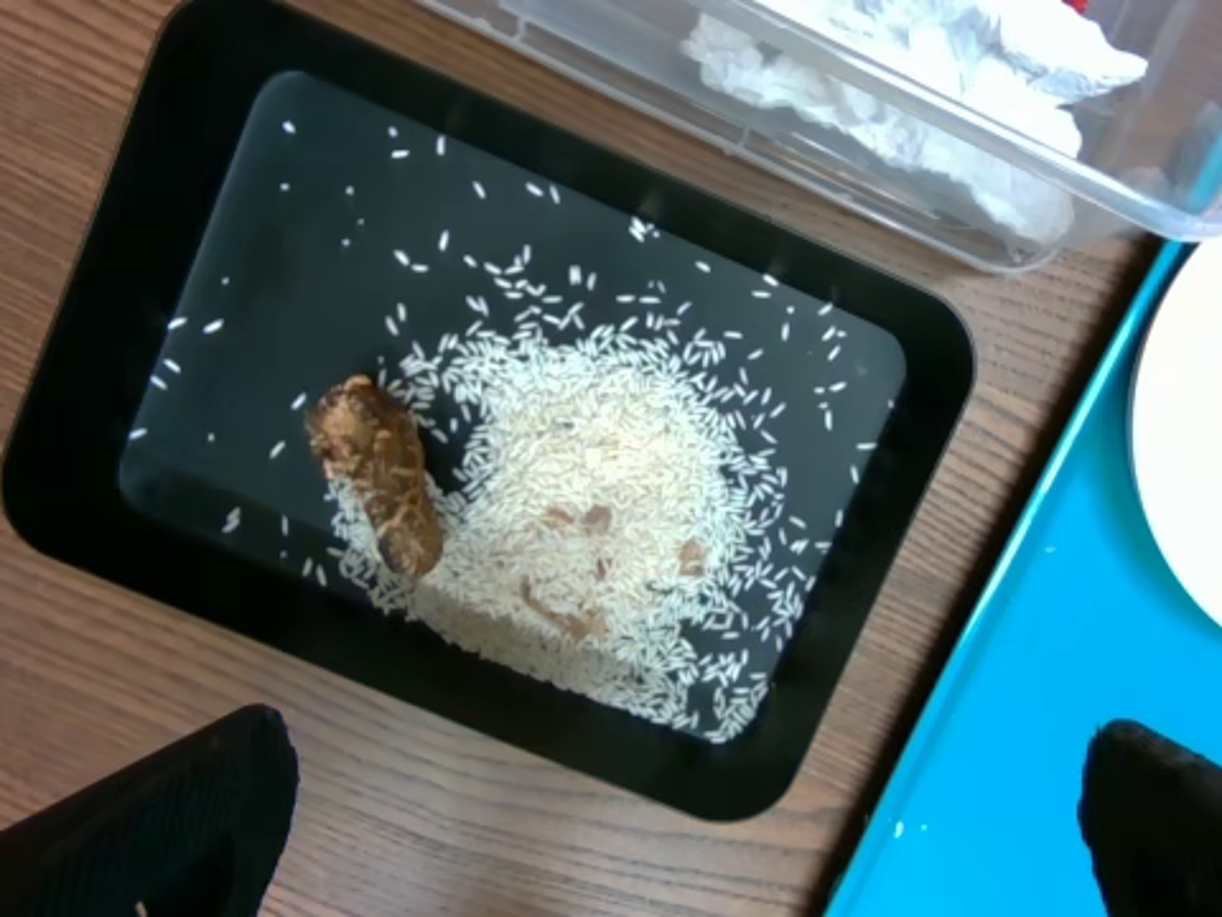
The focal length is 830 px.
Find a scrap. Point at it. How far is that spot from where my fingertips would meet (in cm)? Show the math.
Where the fingertips would meet: at (683, 753), depth ≈ 9.5 cm
Scrap: at (380, 472), depth ≈ 26.7 cm
Ahead = object depth - fingertip depth = 26.7 - 9.5 = 17.2 cm
Right of the fingertips ≈ -10.0 cm
Down from the fingertips ≈ -3.0 cm
Straight-line distance = √(ahead² + right² + down²) = √(17.2² + (-10.0)² + (-3.0)²) = 20.1 cm
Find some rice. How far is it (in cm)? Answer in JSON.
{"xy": [602, 513], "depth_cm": 29.4}
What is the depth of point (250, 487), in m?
0.293
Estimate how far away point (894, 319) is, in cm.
28.7
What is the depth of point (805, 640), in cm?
30.1
